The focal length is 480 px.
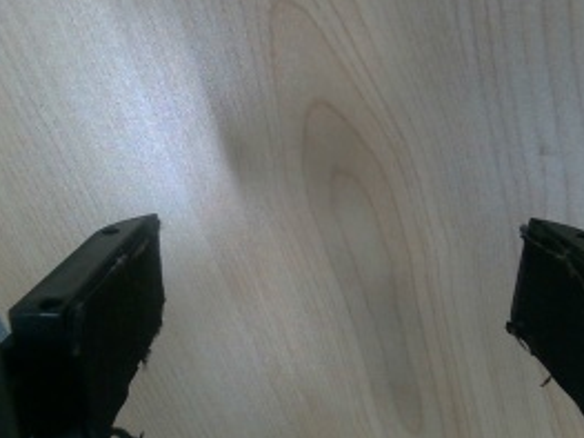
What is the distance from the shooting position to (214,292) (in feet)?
0.53

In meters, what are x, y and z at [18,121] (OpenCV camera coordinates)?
(-0.082, -0.029, 0.144)

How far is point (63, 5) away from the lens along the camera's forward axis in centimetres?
13.5

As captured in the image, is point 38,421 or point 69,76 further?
point 69,76

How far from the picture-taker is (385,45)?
0.14 m

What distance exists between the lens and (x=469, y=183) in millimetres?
149

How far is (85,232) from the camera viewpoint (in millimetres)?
155

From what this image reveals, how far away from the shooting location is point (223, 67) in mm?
140

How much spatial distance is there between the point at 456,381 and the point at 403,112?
0.10m

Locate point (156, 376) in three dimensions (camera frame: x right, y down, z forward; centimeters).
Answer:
(-4.8, 5.6, 17.1)

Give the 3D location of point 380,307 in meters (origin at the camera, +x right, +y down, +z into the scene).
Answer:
(0.030, 0.030, 0.163)

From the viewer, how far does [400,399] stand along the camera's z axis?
17.4 cm

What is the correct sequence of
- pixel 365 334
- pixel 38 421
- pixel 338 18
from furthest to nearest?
pixel 365 334, pixel 338 18, pixel 38 421

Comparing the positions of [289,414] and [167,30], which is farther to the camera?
[289,414]

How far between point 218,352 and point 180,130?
0.08 meters

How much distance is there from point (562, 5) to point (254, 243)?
4.42 inches

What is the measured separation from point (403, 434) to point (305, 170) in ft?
0.35

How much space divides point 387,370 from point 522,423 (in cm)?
5.7

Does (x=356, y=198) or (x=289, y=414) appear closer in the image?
(x=356, y=198)

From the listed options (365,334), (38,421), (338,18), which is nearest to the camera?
(38,421)

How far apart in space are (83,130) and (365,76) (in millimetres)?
85

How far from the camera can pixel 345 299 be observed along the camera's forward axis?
16.2 centimetres

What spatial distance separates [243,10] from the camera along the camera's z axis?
135mm
